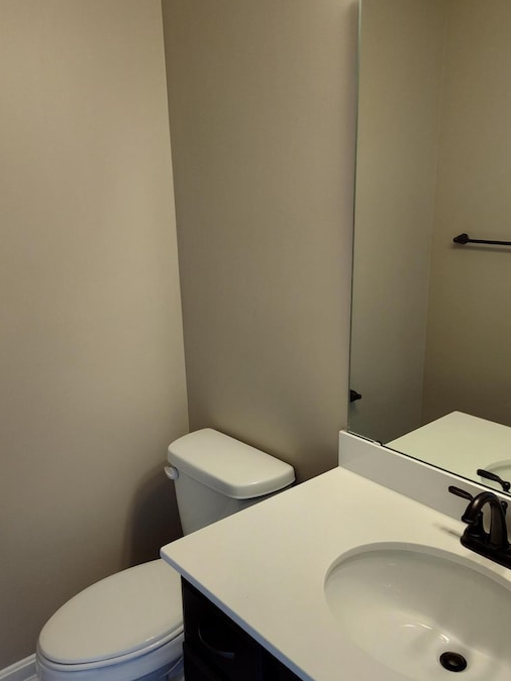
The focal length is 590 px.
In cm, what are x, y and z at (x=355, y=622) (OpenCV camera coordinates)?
(19, 54, 109)

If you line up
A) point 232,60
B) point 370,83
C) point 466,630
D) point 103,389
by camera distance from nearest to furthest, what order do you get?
point 466,630 → point 370,83 → point 232,60 → point 103,389

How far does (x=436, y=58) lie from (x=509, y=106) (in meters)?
0.20

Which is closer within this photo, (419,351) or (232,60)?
(419,351)

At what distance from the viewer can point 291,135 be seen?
1.54 m

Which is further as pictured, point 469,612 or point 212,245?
point 212,245

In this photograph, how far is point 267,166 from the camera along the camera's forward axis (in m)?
1.63

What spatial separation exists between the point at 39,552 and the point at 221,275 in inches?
42.2

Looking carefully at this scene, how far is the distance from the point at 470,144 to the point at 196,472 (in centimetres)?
113

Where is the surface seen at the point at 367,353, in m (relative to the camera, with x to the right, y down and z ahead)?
(0.28, 0.03, 1.47)

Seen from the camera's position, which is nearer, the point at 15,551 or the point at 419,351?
the point at 419,351

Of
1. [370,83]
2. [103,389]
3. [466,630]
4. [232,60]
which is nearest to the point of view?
[466,630]

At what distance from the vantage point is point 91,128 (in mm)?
1793

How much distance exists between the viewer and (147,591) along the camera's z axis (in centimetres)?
167

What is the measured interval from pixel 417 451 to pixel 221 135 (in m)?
1.05

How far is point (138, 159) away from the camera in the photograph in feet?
6.24

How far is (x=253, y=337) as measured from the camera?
1796mm

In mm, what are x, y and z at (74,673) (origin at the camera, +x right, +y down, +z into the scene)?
(-451, 830, 1453)

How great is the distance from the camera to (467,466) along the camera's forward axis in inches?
49.2

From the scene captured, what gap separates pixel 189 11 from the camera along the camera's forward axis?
177 centimetres

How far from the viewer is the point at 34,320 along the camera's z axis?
5.84 feet

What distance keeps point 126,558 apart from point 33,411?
692 mm

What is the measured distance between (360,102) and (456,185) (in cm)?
30
